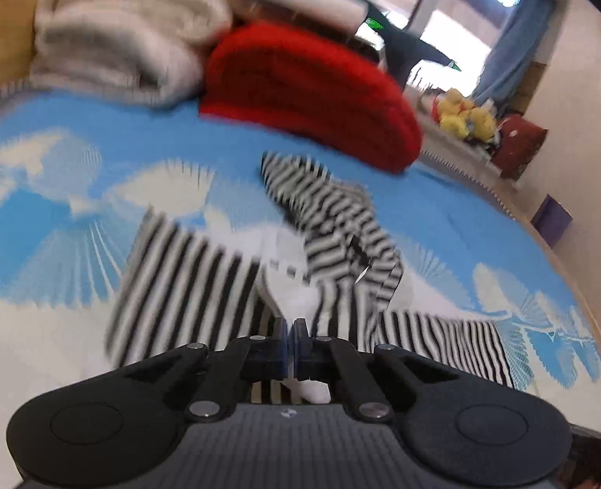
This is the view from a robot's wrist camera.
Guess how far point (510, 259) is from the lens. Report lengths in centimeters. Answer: 67.3 cm
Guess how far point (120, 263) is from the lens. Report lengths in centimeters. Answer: 24.9 cm
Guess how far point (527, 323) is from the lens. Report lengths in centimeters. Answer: 45.1 cm
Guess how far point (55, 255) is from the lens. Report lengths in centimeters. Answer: 21.8 cm
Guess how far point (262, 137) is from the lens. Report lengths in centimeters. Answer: 62.2 cm
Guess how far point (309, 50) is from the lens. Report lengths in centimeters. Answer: 53.8 cm
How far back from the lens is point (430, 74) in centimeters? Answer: 167.0 cm
